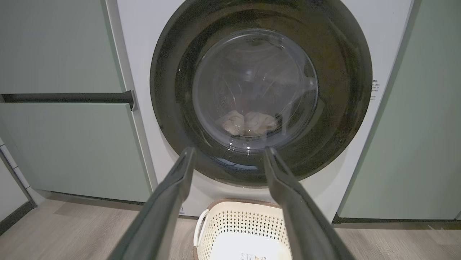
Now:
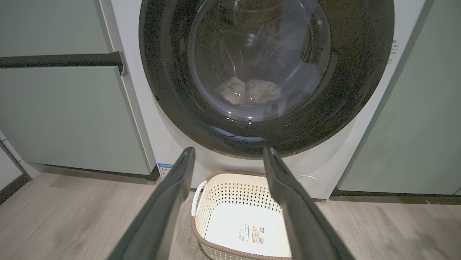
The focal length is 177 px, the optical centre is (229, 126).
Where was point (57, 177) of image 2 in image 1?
[61, 203]
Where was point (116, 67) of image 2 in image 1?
[128, 104]
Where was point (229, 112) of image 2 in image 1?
[229, 143]
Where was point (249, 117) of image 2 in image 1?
[248, 148]
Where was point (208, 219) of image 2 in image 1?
[210, 248]
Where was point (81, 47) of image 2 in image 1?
[97, 86]
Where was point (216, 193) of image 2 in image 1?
[218, 221]
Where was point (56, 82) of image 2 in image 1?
[71, 115]
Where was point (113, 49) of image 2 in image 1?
[126, 88]
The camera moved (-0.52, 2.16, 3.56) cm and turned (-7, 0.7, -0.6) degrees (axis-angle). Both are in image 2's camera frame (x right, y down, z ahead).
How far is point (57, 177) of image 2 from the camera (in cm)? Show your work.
In image 1: (61, 203)
Lens distortion: too large to triangulate
Depth by eye ~ 74.2 cm
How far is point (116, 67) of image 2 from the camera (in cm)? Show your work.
In image 1: (128, 104)
Lens distortion: small
Corrected for the turn = (128, 104) rotated by (7, -0.7, 0.6) degrees = (123, 80)
Disparity in y = 80 - 67 = 13 px
Pixels from centre = 80 - 126 = -46 px
Depth = (focal length * move down - pixels from centre * move ahead) / disparity = (177 * 2.16 - (-46) * 3.56) / 13 = (382.32 - (-163.76)) / 13 = 546.08 / 13 = 42.0 cm
